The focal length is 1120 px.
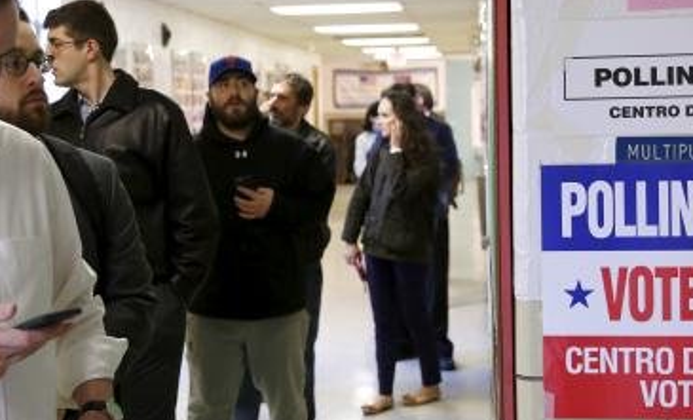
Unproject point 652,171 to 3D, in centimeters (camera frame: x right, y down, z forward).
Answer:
(43, -5, 157)

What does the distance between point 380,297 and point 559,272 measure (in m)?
3.51

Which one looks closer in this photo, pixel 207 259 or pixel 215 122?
pixel 207 259

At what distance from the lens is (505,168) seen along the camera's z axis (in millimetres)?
1606

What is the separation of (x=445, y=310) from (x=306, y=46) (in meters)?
11.1

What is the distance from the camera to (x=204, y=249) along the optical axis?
2.93 m

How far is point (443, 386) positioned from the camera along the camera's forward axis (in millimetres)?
5572

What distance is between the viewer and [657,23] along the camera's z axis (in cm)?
156

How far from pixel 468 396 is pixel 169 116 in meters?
2.88

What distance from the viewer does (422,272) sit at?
5035mm

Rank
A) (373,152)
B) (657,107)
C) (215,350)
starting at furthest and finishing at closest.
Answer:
(373,152) → (215,350) → (657,107)

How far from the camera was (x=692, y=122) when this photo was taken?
61.4 inches

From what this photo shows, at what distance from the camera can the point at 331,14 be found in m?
11.5

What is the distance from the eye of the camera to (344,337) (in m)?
6.80

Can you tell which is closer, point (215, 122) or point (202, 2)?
point (215, 122)

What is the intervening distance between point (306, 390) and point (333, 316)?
3010 mm

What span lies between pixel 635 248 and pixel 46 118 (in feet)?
4.14

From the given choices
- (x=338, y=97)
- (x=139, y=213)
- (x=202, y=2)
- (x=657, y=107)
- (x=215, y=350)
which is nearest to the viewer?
(x=657, y=107)

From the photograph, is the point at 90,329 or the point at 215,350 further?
the point at 215,350

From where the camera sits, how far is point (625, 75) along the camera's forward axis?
1.56 m

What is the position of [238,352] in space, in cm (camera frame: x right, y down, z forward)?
(-36, 48, 373)

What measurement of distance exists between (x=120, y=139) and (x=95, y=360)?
117 centimetres

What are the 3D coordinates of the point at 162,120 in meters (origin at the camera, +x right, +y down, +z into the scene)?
(-0.48, -0.23, 2.89)
